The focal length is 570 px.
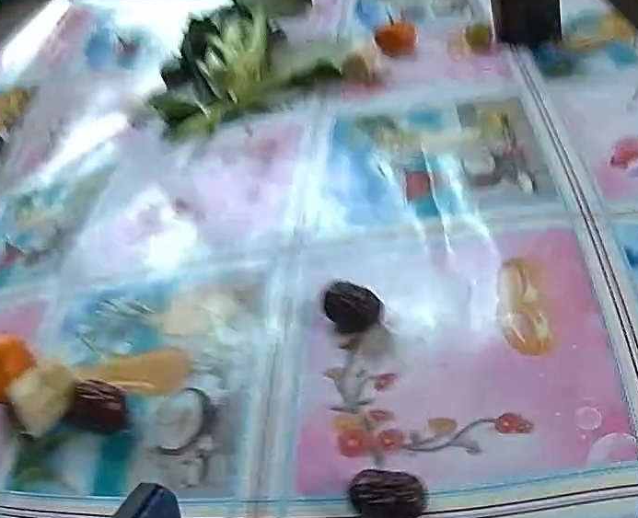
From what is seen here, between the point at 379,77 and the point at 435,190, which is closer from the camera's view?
the point at 435,190

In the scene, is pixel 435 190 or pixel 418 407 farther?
pixel 435 190

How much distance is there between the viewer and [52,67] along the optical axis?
21.63 inches

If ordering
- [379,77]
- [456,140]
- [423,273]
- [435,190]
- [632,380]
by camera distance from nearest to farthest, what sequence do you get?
[632,380]
[423,273]
[435,190]
[456,140]
[379,77]

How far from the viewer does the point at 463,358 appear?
0.218 meters

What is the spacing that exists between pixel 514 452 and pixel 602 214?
0.453ft

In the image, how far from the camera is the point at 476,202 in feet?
0.937

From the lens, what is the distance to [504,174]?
0.976 feet

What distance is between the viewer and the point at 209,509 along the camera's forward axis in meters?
0.200

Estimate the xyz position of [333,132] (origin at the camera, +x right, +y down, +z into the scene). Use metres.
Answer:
(0.008, -0.084, 0.374)

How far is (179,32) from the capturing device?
582mm

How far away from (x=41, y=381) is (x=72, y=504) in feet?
0.191

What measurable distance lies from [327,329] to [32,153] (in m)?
0.388

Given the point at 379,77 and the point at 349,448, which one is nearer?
the point at 349,448

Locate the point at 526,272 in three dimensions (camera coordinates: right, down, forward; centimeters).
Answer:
(9.2, 0.5, 24.2)

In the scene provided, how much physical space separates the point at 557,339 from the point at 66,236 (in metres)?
0.321

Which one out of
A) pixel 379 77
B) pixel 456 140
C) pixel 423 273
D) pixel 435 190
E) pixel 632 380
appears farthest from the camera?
pixel 379 77

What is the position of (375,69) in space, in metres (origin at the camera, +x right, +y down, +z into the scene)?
(0.041, -0.153, 0.438)

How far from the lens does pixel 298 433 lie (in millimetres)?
214

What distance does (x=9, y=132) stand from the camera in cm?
49.8

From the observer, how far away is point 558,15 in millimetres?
405

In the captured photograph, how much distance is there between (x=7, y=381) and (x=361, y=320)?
182 mm

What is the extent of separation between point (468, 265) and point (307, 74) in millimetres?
245
